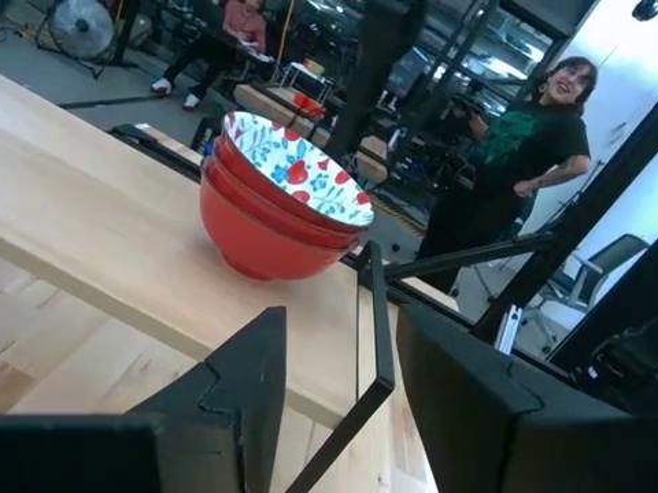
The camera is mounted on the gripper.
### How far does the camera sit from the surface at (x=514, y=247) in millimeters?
728 millimeters

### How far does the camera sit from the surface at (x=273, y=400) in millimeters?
84 millimeters

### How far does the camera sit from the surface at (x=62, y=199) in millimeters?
264 millimeters

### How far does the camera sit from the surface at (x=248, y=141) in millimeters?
319 millimeters

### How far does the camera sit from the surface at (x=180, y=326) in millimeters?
224 millimeters

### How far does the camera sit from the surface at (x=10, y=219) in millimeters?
223 millimeters

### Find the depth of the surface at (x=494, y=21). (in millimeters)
3480 millimeters

